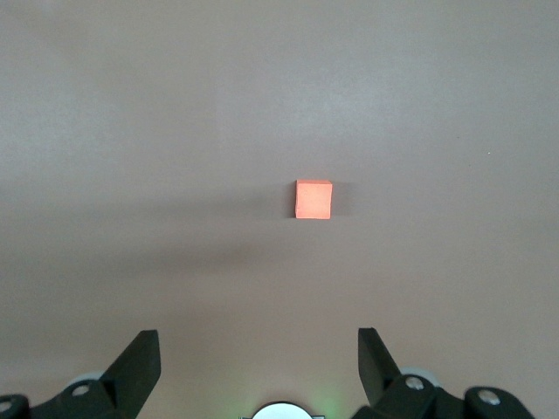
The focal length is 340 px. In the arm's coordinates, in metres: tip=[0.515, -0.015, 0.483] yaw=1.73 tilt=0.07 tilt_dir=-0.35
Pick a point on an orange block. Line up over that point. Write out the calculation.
Orange block: pixel (313, 202)
Spot straight below the gripper: (282, 196)
Offset right in the picture: about 0.055 m
Offset up in the picture: about -0.005 m
Picture right, in the arm's axes = (cos(yaw), sin(yaw)) = (cos(1.73), sin(1.73)) = (-0.159, 0.987)
Picture up, in the arm's axes = (-sin(yaw), cos(yaw)) = (-0.987, -0.159)
Move = offset right * picture right + offset up * picture up = 0.055 * (-0.159, 0.987) + (-0.005) * (-0.987, -0.159) = (-0.004, 0.055) m
Goal = tip + move = (0.515, -0.015) + (-0.004, 0.055) = (0.511, 0.040) m
Distance to move = sqrt((-0.004)^2 + 0.055^2) = 0.055 m
Lined up before the move (within 0.02 m)? 0.055 >= 0.02, so no
